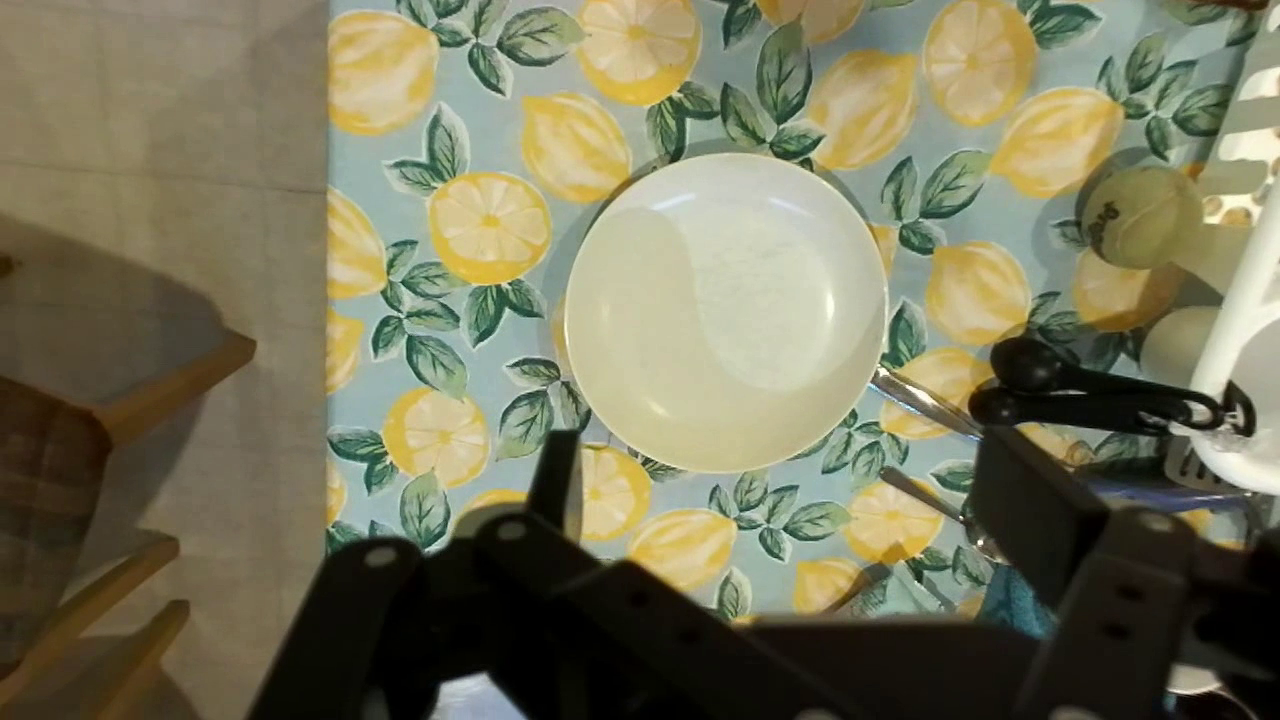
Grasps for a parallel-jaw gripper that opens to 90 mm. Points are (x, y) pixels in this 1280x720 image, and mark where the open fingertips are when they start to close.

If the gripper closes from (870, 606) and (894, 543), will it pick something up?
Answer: Yes

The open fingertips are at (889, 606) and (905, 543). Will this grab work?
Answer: Yes

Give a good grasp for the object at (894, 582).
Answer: [[838, 593], [946, 585]]

